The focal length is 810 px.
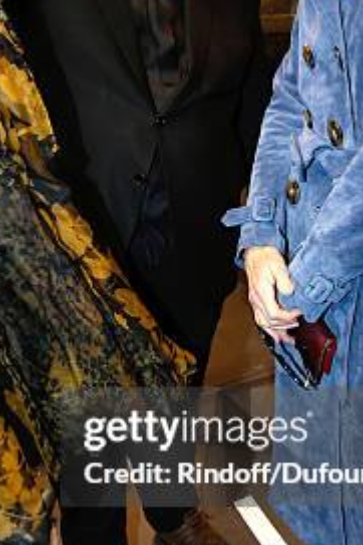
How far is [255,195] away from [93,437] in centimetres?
60

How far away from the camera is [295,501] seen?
51.0 inches

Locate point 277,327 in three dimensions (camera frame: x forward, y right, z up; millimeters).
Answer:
(1082, 128, -73)

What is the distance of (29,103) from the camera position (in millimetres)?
1229

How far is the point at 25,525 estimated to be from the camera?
1.48m

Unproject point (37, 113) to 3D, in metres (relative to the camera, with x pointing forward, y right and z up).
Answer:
(1.24, -0.22, 0.25)

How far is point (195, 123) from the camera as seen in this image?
4.56 ft

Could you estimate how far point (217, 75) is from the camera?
138 cm

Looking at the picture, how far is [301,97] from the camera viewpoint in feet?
3.63

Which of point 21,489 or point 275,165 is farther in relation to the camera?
point 21,489

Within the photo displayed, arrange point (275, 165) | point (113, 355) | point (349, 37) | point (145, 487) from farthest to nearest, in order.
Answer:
point (145, 487), point (113, 355), point (275, 165), point (349, 37)

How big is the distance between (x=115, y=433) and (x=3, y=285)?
0.37 meters

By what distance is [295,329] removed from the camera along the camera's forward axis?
108 centimetres

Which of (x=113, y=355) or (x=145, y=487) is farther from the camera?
(x=145, y=487)

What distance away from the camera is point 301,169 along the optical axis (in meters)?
1.09

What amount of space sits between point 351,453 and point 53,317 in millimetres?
552

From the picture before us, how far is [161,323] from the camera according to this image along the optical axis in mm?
1578

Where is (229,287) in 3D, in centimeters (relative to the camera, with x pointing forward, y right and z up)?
(163, 10, -3)

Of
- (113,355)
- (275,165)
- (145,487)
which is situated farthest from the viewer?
(145,487)

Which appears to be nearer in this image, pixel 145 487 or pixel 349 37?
pixel 349 37

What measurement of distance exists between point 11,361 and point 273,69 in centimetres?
80

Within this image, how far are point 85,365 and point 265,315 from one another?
0.46 meters

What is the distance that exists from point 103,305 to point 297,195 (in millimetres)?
438
